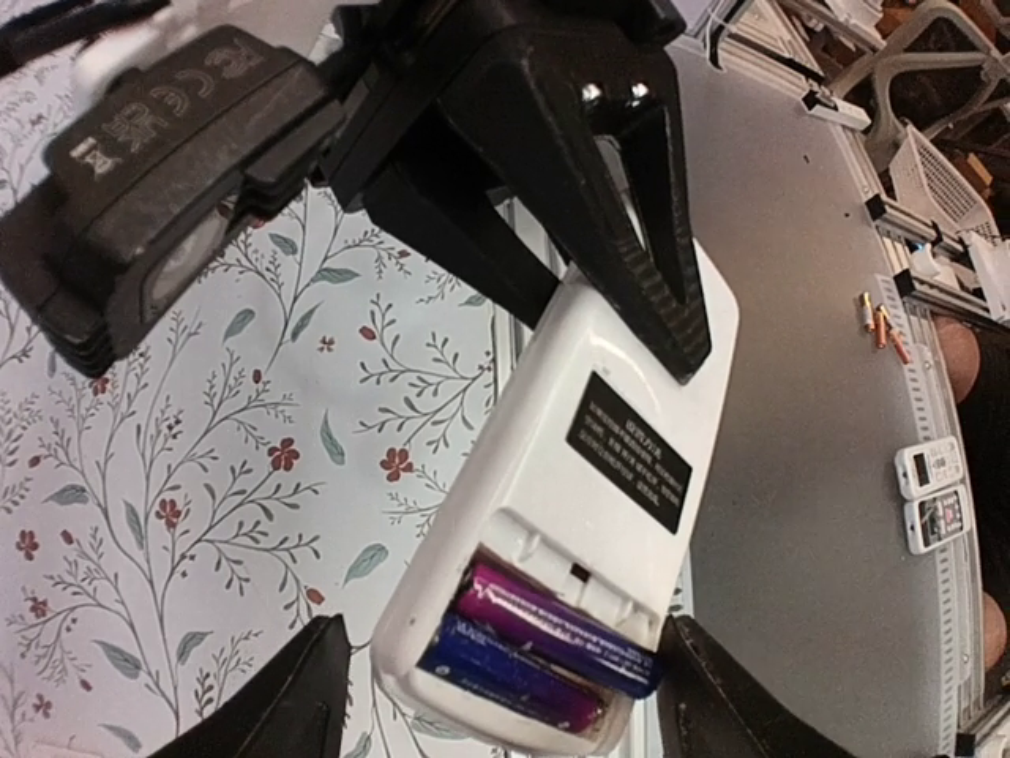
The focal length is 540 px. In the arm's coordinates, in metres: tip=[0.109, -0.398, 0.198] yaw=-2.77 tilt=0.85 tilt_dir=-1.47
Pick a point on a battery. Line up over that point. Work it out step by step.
Battery: pixel (524, 616)
Going straight down, the gripper lands at: (502, 649)
Offset right in the picture ~ -0.002 m
Offset up in the picture ~ 0.007 m
Picture right, in the arm's axes = (cos(yaw), sin(yaw)) = (cos(-2.77), sin(-2.77)) = (-0.932, -0.363)
Picture up, in the arm's axes = (-sin(yaw), cos(yaw)) = (0.363, -0.932)
Move = offset right * picture right + offset up * picture up = -0.002 * (-0.932, -0.363) + 0.007 * (0.363, -0.932) = (0.004, -0.006) m
Goal = tip + move = (0.109, -0.398) + (0.004, -0.006) = (0.113, -0.404) m
Length of the move = sqrt(0.004**2 + (-0.006)**2) = 0.007 m
Lined up before moving (within 0.02 m)? 0.007 < 0.02, so yes
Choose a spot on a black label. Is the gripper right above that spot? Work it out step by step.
Black label: pixel (608, 433)
Going straight down, the gripper lands at: (502, 649)
Offset right in the picture ~ 0.017 m
Offset up in the picture ~ 0.040 m
Picture right, in the arm's axes = (cos(yaw), sin(yaw)) = (cos(-2.77), sin(-2.77)) = (-0.932, -0.363)
Picture up, in the arm's axes = (-sin(yaw), cos(yaw)) = (0.363, -0.932)
Move = offset right * picture right + offset up * picture up = 0.017 * (-0.932, -0.363) + 0.040 * (0.363, -0.932) = (-0.001, -0.043) m
Goal = tip + move = (0.109, -0.398) + (-0.001, -0.043) = (0.108, -0.441) m
Length of the move = sqrt((-0.001)**2 + (-0.043)**2) = 0.043 m
Lined up (within 0.02 m)? 0.043 >= 0.02, so no
